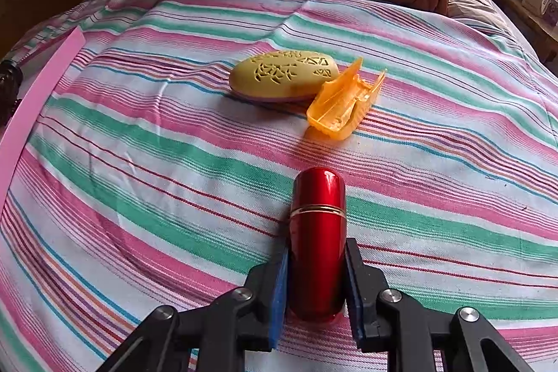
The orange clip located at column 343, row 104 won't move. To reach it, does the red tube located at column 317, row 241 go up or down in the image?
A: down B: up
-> B: up
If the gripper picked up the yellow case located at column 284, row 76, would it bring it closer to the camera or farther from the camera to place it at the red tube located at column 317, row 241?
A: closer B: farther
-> A: closer
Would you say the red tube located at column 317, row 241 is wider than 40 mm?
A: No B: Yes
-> A: No
